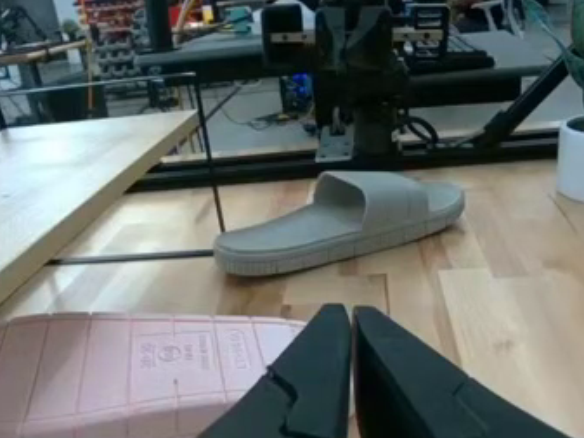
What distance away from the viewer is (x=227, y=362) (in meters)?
0.31

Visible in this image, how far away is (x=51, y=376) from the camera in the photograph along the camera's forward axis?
304mm

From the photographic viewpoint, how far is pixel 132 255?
0.59m

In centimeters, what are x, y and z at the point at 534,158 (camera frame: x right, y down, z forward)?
(30.9, -7.7, 71.1)

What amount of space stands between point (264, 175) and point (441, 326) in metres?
0.41

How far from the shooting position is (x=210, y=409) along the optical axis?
29.3 cm

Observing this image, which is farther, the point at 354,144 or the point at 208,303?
the point at 354,144

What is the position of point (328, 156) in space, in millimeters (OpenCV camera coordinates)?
(49, -84, 762)

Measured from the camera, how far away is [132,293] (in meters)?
0.52

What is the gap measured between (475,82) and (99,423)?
871mm

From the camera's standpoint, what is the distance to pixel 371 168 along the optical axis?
0.75 metres

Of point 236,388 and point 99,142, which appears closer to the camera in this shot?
point 236,388

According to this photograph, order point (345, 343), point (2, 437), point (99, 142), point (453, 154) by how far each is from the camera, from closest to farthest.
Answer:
1. point (345, 343)
2. point (2, 437)
3. point (99, 142)
4. point (453, 154)

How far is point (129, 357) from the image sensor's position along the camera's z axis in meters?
0.32

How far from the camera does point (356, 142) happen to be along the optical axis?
2.499ft

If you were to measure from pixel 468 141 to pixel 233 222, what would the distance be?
34.1cm

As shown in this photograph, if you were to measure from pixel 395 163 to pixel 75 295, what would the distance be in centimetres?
43.3

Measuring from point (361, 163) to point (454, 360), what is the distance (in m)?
0.42

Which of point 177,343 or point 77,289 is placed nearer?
point 177,343

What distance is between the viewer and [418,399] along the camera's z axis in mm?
68

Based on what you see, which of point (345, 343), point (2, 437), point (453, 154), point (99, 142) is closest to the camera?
point (345, 343)

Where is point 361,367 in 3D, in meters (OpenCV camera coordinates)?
(0.011, 0.023, 0.087)

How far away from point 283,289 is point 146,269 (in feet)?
0.51
